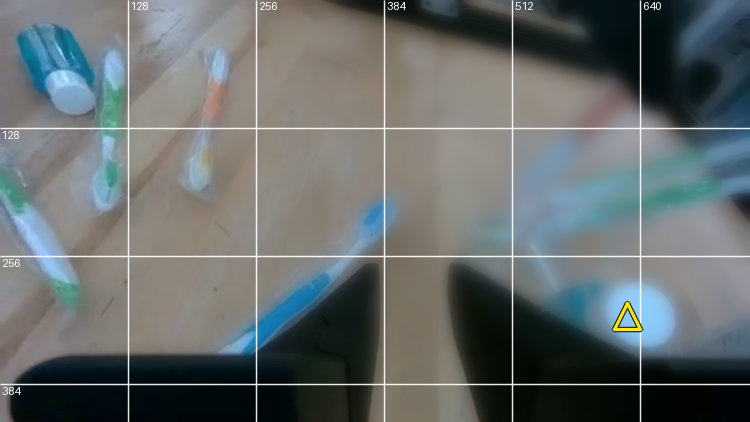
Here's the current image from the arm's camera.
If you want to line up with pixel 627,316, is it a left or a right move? right
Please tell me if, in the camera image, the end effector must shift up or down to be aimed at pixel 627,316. down
